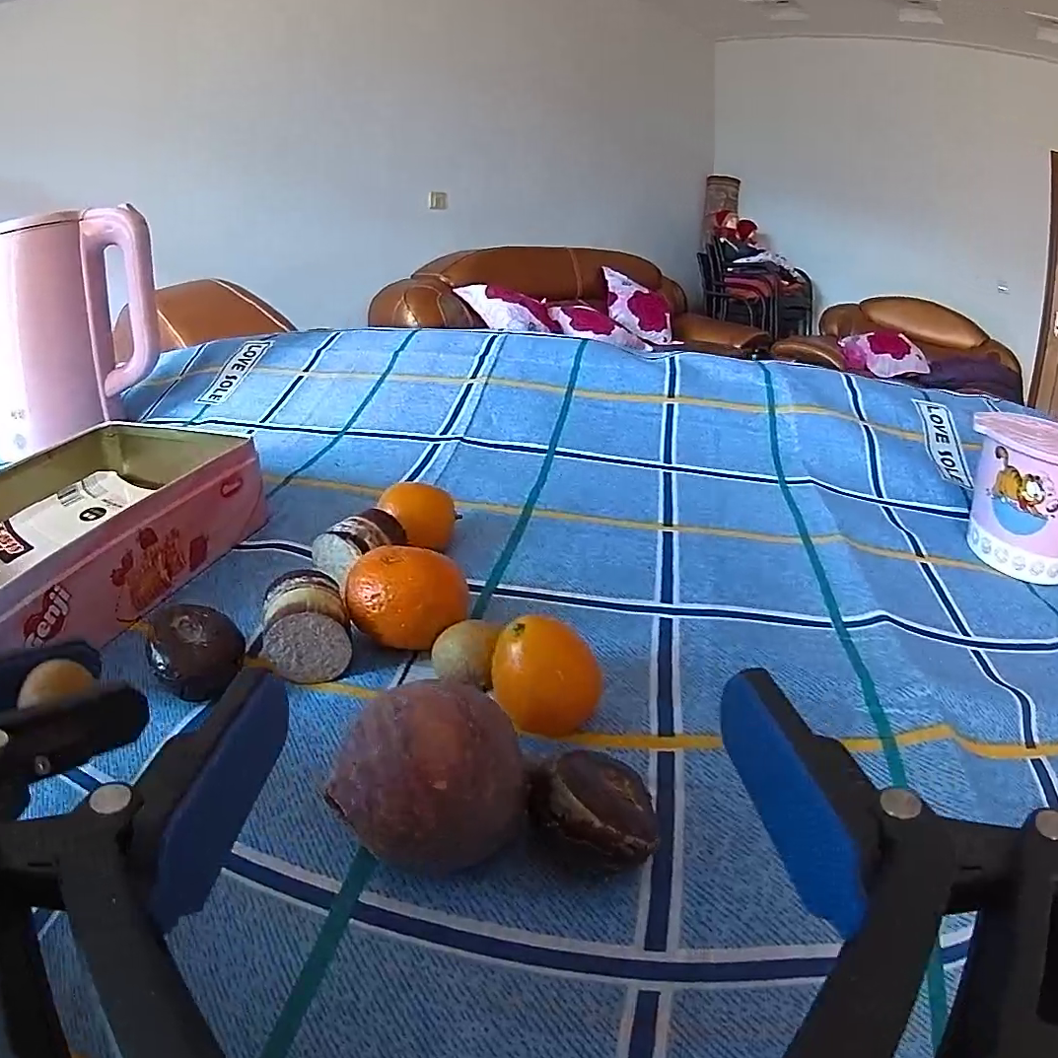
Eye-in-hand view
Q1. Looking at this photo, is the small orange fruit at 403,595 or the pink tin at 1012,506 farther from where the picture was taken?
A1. the pink tin

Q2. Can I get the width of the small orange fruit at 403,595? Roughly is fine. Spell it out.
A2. forty-five millimetres

